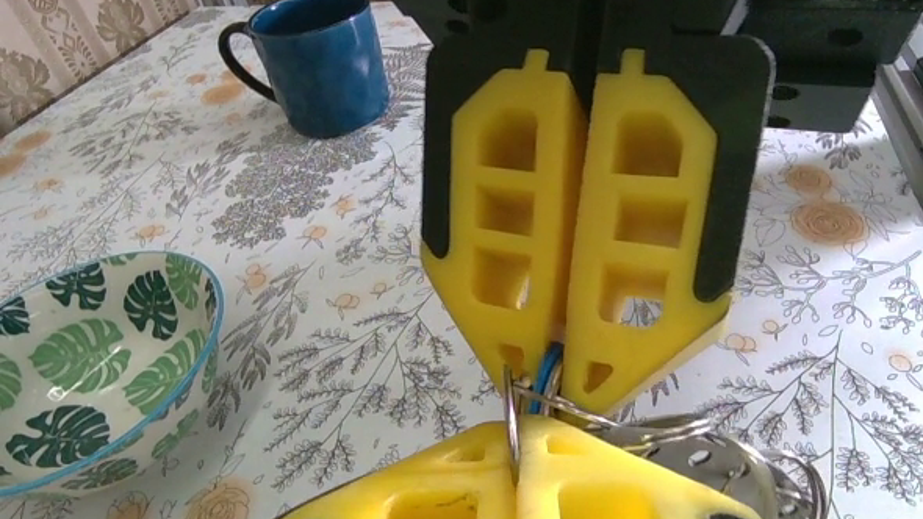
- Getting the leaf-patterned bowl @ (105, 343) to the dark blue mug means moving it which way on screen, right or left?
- Right.
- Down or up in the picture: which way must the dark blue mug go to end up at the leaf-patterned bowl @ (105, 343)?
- Down.
